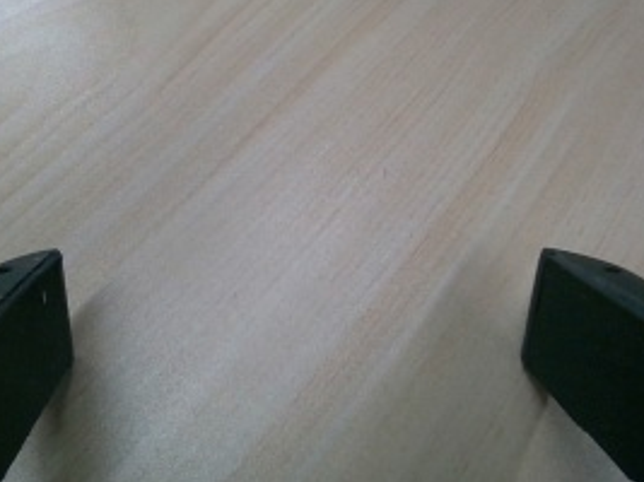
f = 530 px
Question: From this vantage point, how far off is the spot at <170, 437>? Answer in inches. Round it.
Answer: The estimated depth of the spot at <170, 437> from the camera is 4 in.

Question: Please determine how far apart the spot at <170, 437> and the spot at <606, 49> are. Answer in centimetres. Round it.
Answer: The spot at <170, 437> and the spot at <606, 49> are 15 cm apart.

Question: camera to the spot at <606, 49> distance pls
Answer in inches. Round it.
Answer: In camera coordinates, the spot at <606, 49> has a depth of 6 in.

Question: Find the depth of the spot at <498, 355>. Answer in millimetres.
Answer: The camera sees the spot at <498, 355> at a depth of 109 mm.

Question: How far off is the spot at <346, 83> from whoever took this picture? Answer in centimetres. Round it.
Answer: Looking through the camera, the spot at <346, 83> is about 14 cm away.

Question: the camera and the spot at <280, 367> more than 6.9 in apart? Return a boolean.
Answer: False

